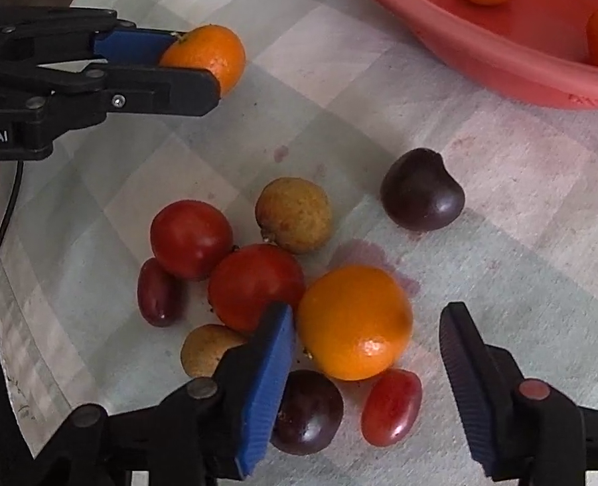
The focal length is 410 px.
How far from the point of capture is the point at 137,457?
0.07 meters

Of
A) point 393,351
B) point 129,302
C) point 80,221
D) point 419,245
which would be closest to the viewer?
point 393,351

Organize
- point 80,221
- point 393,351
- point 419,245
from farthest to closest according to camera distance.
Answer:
point 80,221
point 419,245
point 393,351

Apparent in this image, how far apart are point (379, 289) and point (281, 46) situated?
0.471 ft

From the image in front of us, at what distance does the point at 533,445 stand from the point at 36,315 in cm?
21.7

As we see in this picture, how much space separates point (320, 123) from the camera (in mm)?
176

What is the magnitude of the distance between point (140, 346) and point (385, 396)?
0.11 m

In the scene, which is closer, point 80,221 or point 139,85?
point 139,85

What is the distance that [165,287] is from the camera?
0.510ft

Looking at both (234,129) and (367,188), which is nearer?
(367,188)

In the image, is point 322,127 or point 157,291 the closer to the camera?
point 157,291

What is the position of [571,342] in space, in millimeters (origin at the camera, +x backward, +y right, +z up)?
(-122, 98, -39)

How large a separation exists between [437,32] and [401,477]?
0.490ft

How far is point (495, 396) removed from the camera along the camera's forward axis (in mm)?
74

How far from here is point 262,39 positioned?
0.20 metres

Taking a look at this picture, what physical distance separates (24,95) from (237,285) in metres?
0.10

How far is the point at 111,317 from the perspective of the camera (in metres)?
0.17

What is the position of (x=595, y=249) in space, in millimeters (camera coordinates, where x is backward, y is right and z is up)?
(-128, 114, -5)

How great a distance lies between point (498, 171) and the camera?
0.487 ft

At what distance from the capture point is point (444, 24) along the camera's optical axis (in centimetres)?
10.4

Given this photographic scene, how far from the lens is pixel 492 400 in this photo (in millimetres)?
73

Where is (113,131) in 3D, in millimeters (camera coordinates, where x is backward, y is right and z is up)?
(-208, -107, 59)

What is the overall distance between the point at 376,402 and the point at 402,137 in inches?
4.18
